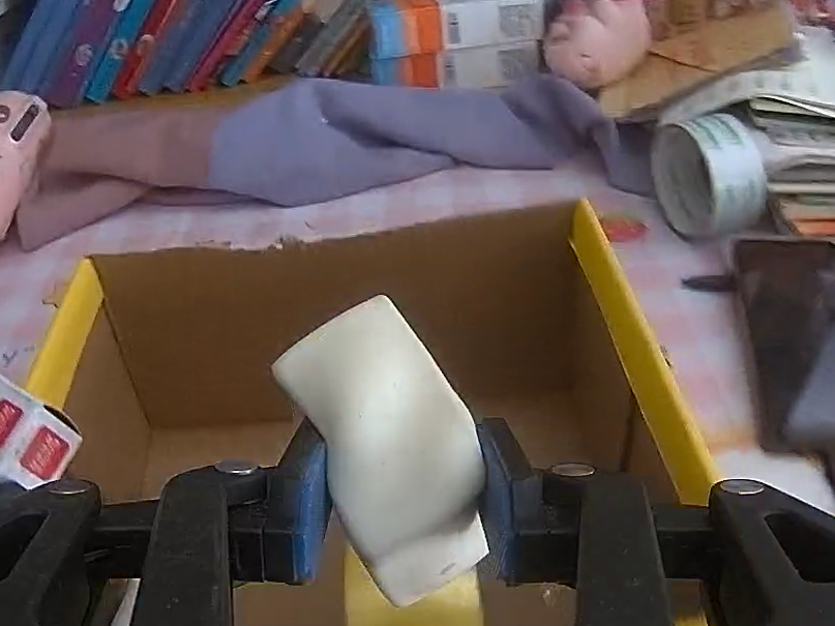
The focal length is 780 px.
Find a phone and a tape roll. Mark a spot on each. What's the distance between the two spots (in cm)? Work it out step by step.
Phone: at (818, 396), depth ≈ 36.5 cm
Tape roll: at (710, 164), depth ≈ 47.2 cm
Gap in the image plane ≈ 13.7 cm
Depth gap = 47.2 − 36.5 = 10.7 cm
Straight-line distance = √(gap in the image plane² + depth gap²) = √(13.7² + 10.7²) = 17.4 cm
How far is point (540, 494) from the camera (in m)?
0.104
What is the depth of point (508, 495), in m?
0.107
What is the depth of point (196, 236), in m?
0.587
